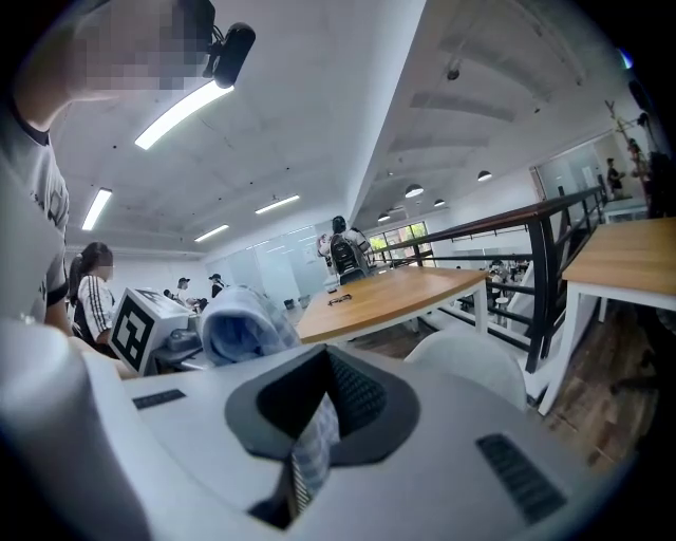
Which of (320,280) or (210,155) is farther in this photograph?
(320,280)

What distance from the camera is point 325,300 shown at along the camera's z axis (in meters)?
1.144

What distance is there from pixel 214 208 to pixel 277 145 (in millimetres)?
2757

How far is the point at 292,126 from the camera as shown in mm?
2308

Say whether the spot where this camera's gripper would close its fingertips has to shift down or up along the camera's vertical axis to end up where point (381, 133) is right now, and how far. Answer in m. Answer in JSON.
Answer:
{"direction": "up", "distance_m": 1.409}

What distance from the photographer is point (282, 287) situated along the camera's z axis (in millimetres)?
4759

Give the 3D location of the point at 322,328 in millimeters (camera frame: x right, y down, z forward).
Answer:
(-41, 249, 660)

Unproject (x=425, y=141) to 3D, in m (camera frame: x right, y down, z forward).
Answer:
(2.492, -3.465, 3.250)

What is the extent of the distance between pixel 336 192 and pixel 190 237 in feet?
16.861

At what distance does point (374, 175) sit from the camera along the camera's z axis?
2.235 m

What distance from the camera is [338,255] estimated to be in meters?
1.682

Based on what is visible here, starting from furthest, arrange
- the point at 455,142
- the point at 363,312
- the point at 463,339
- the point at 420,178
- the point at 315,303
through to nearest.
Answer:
the point at 420,178
the point at 455,142
the point at 315,303
the point at 363,312
the point at 463,339

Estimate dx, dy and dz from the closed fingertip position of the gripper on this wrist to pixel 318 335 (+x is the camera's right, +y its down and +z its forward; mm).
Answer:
(-48, 209, 503)

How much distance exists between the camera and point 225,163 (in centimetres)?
257.3

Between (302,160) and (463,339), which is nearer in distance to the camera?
(463,339)

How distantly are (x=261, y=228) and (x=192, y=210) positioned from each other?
2.145 metres

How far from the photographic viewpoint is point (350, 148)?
234.7cm

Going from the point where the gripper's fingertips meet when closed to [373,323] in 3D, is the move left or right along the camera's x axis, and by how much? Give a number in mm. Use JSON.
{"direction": "right", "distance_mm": 170}

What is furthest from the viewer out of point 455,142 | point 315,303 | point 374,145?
point 455,142

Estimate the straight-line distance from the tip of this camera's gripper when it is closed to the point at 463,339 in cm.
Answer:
33.4

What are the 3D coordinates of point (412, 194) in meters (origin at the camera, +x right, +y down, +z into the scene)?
(2.083, -1.951, 3.687)

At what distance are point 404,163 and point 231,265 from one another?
637.8 cm

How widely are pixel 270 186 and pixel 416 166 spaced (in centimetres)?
460.3

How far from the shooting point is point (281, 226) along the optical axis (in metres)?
4.828

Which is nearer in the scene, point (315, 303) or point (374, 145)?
point (315, 303)

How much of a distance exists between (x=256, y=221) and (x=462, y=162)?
7.695m

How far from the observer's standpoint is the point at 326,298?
3.941 ft
